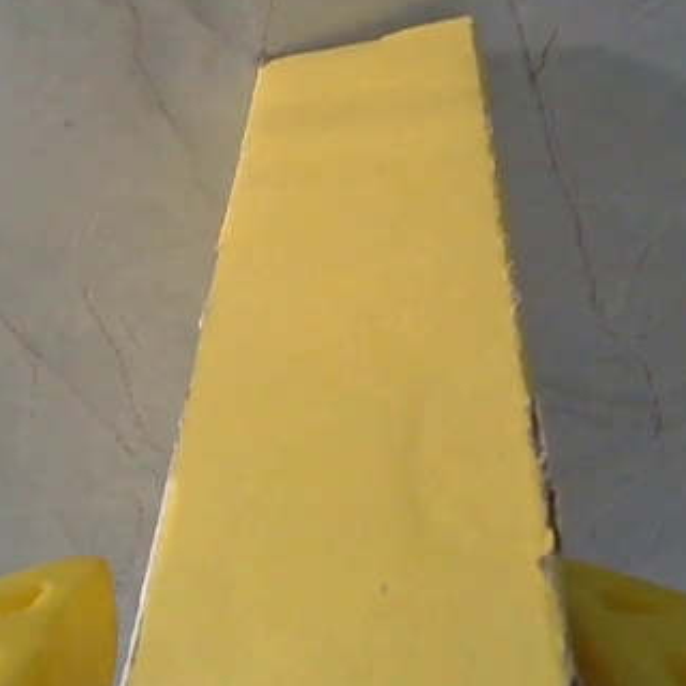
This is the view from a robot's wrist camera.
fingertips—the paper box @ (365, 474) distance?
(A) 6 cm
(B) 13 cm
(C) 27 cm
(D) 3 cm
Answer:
D
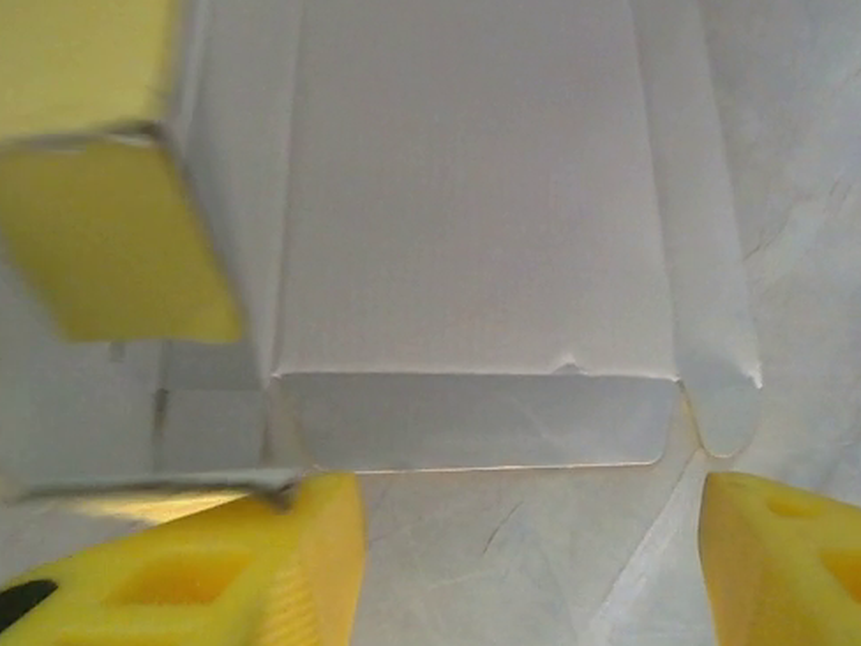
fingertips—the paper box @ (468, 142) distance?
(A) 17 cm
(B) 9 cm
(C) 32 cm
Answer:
A
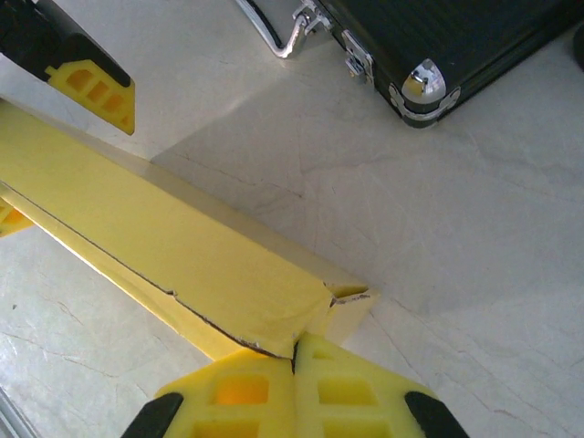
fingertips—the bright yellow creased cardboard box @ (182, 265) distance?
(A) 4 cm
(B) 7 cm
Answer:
A
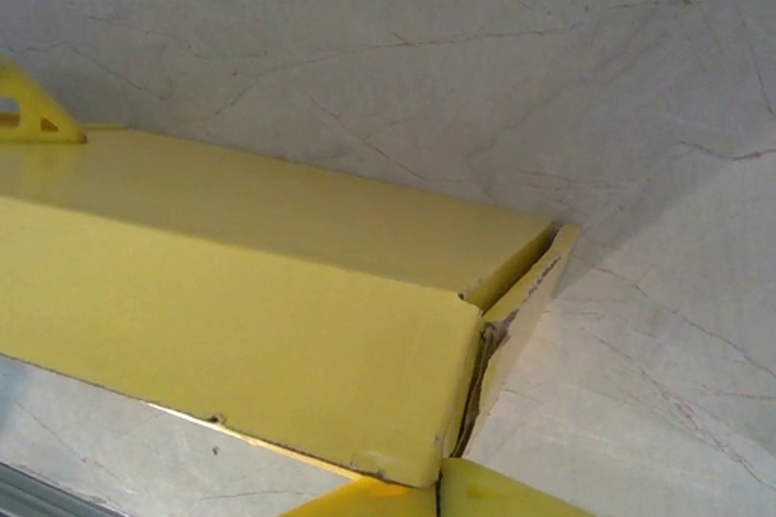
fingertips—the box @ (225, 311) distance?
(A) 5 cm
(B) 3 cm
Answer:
A
